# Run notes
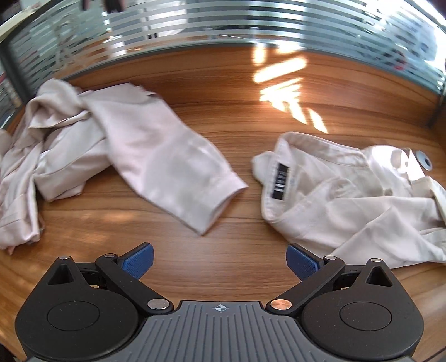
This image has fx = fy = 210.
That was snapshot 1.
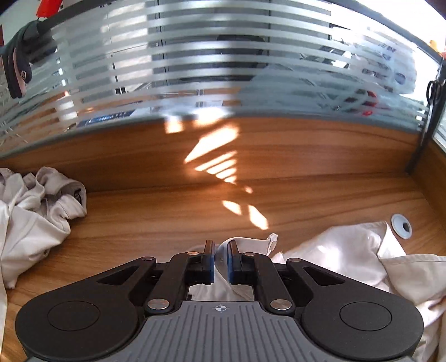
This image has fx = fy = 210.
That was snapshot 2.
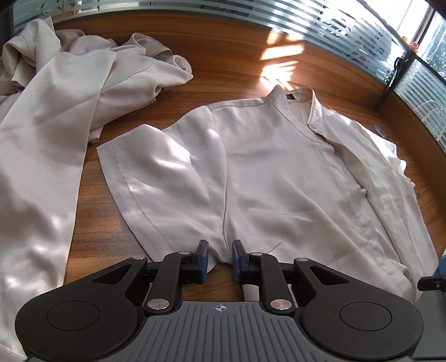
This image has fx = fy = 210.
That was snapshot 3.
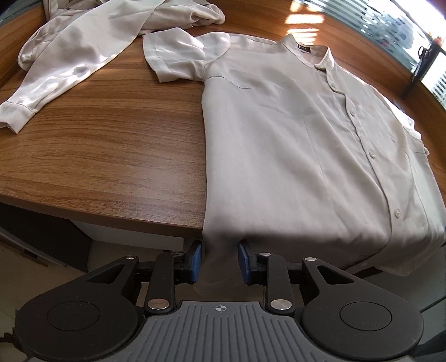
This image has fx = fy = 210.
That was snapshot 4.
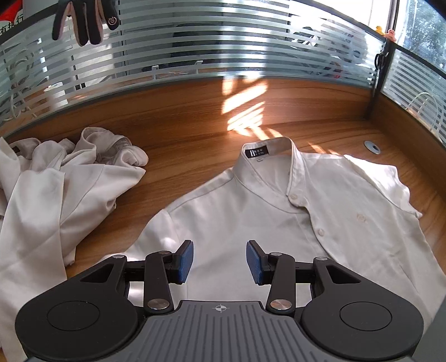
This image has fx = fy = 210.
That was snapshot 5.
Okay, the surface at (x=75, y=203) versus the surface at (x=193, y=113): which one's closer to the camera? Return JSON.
{"estimate": "surface at (x=75, y=203)"}
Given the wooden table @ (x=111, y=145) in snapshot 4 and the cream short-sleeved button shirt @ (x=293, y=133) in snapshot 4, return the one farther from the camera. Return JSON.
{"estimate": "cream short-sleeved button shirt"}
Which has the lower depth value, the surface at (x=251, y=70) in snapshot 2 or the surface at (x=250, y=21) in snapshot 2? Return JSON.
{"estimate": "surface at (x=250, y=21) in snapshot 2"}
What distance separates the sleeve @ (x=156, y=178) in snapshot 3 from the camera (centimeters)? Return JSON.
{"estimate_cm": 21.6}
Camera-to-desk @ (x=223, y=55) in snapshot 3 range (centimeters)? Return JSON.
{"estimate_cm": 39.5}
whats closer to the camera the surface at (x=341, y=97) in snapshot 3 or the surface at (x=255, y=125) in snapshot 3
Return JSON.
{"estimate": "surface at (x=255, y=125) in snapshot 3"}
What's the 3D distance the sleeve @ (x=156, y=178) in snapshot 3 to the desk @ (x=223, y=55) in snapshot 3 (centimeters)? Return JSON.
{"estimate_cm": 34.6}
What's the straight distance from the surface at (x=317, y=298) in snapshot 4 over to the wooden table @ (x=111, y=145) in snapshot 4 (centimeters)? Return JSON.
{"estimate_cm": 18.0}
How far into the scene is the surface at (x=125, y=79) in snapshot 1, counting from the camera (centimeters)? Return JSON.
{"estimate_cm": 36.6}
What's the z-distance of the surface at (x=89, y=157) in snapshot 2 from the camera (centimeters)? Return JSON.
{"estimate_cm": 31.4}
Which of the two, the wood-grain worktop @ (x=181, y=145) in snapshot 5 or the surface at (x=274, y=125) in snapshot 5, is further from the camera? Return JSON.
{"estimate": "surface at (x=274, y=125) in snapshot 5"}
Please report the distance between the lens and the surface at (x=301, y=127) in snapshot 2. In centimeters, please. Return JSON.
{"estimate_cm": 31.6}
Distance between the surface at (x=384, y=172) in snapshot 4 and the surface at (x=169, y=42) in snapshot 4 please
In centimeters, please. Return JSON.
{"estimate_cm": 38.5}
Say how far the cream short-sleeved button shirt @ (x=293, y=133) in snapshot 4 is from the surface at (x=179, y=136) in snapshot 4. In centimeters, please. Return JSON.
{"estimate_cm": 12.2}
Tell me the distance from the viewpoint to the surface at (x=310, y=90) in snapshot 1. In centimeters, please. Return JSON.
{"estimate_cm": 39.0}
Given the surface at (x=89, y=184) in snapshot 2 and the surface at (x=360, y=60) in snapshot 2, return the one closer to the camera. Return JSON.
{"estimate": "surface at (x=360, y=60) in snapshot 2"}
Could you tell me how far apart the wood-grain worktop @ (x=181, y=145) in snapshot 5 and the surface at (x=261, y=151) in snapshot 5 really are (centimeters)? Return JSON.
{"estimate_cm": 16.7}
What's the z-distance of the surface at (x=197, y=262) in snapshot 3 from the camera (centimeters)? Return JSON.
{"estimate_cm": 10.1}
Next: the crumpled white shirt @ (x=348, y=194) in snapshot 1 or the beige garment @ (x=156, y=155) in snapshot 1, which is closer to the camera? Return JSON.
{"estimate": "crumpled white shirt"}
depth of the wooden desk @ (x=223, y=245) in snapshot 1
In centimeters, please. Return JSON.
{"estimate_cm": 26.2}
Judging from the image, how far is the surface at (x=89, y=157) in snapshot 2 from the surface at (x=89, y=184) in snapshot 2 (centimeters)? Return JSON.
{"estimate_cm": 6.9}
